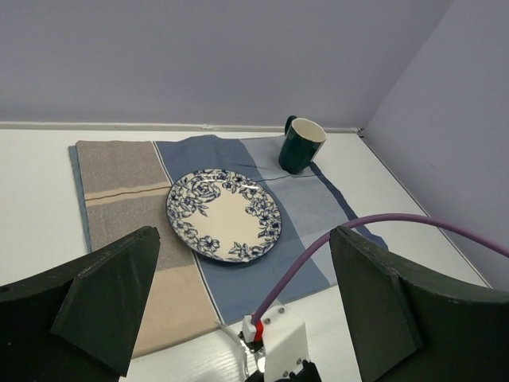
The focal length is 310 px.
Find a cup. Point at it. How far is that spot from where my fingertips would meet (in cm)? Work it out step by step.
Where the fingertips would meet: pixel (244, 229), depth ~ 14.9 cm
Cup: pixel (305, 135), depth ~ 70.2 cm
Ahead = object depth - fingertip depth = 70.2 - 14.9 = 55.3 cm
Right of the fingertips ~ 11.5 cm
Down from the fingertips ~ -15.1 cm
Straight-line distance = sqrt(ahead**2 + right**2 + down**2) = sqrt(55.3**2 + 11.5**2 + (-15.1)**2) = 58.5 cm
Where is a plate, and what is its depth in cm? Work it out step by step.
Location: (221, 212)
Edge pixels: (168, 196), (279, 233)
Size in pixels = sqrt((279 - 168)**2 + (233 - 196)**2) = 117 px
True size ~ 21.1 cm
Depth = focal length * true size / size in pixels = 310 * 21.1 / 117 = 55.9 cm
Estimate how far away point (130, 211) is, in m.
0.518
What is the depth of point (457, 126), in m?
0.780
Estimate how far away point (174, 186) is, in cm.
57.0
